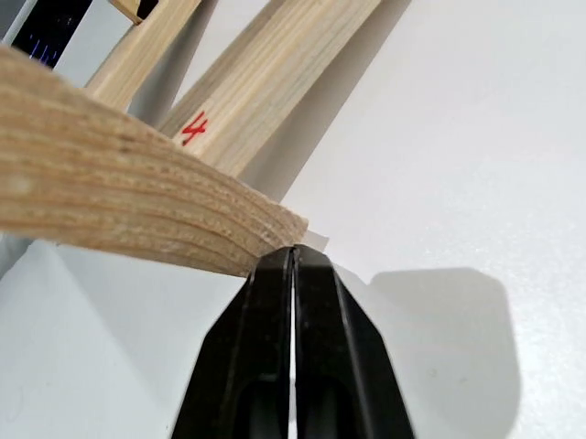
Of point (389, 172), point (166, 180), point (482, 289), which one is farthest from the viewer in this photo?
point (389, 172)

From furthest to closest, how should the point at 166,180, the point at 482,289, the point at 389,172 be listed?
the point at 389,172 > the point at 482,289 > the point at 166,180

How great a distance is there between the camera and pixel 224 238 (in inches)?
3.44

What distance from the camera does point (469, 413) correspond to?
8.8cm

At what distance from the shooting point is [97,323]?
22.0 centimetres

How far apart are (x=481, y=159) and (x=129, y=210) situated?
121 millimetres

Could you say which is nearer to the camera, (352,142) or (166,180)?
(166,180)

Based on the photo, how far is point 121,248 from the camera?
6.8cm

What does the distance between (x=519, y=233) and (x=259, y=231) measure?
8.9 cm

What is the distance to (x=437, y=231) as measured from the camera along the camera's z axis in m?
0.108

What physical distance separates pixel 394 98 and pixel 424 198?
0.056m

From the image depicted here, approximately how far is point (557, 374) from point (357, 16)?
162mm

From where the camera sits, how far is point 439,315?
10.0 centimetres

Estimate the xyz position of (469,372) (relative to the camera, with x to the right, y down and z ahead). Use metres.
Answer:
(0.058, 0.045, 0.091)

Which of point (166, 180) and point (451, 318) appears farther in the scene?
point (451, 318)

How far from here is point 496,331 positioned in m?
0.091

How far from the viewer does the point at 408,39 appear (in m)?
0.139

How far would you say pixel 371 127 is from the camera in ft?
0.447

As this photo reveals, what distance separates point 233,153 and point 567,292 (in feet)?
0.429

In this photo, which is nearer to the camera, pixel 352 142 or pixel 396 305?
pixel 396 305

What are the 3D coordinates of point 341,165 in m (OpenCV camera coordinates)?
(0.024, -0.035, 0.139)

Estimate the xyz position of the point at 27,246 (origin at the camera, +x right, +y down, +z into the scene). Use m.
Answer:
(-0.347, 0.014, 0.362)
